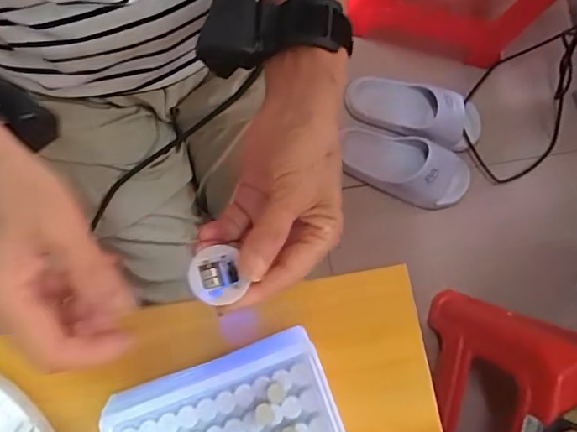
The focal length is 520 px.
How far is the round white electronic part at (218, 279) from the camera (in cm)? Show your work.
Endpoints: (218, 244), (218, 307)
Physical size ≈ 3.4 cm
Size in the image = 307 - 244 = 63 px
Distance from the camera = focal length · physical size / size in the image = 520 · 3.4 / 63 = 28.1 cm
